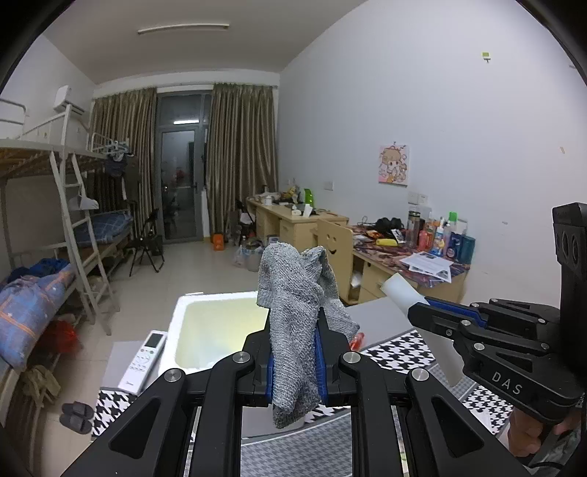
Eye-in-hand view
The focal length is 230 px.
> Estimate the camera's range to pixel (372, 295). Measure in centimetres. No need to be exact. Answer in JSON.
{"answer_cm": 109}
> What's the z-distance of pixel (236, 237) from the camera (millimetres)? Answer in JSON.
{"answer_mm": 3378}
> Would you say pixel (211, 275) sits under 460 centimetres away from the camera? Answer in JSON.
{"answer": true}
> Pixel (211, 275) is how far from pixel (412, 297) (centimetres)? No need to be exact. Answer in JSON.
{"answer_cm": 254}
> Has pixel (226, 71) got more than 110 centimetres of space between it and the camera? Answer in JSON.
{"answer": true}
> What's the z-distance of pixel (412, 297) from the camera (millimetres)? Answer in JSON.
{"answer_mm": 158}
